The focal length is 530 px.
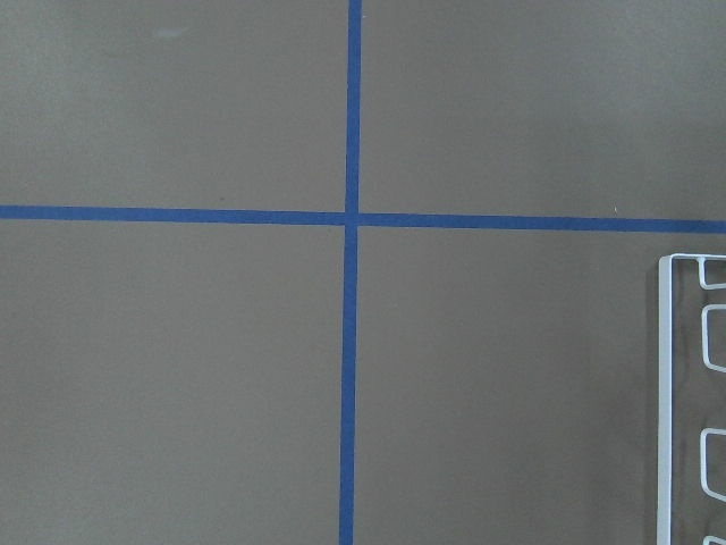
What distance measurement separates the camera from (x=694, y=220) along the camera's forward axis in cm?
40.4

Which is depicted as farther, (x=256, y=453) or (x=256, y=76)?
(x=256, y=76)

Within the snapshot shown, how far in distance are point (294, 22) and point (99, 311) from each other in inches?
10.46

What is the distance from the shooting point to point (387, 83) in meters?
0.408

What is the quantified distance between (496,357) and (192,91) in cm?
30.6

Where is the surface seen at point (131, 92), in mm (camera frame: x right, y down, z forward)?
(-178, -139, 403)

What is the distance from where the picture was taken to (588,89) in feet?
1.350

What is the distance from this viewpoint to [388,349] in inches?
15.35

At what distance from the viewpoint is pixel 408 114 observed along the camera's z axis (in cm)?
40.6

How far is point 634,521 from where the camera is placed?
1.255ft

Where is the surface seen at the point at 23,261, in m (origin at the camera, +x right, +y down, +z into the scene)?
(-0.252, -0.010, 0.389)

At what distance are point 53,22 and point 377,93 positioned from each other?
10.13 inches

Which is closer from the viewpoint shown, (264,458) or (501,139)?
(264,458)

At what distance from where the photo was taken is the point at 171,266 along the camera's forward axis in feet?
1.284

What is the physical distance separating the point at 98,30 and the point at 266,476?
36.2 cm

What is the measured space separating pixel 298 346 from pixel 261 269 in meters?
0.064

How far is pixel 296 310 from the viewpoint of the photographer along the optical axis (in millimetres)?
391

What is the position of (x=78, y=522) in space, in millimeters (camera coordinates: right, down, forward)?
(-203, 177, 374)

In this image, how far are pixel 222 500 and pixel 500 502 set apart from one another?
201 mm

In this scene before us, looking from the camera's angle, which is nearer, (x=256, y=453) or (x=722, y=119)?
(x=256, y=453)

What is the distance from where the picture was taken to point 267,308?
390mm
